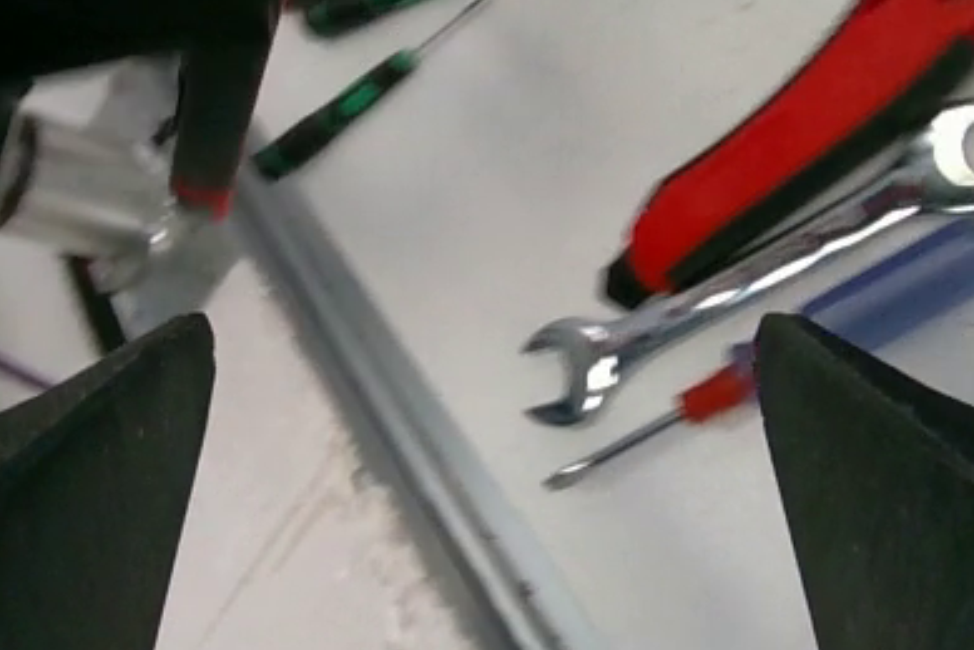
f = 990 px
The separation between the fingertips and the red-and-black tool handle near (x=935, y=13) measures nineteen centimetres.
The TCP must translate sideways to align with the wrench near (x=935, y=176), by thirteen centimetres to the right.
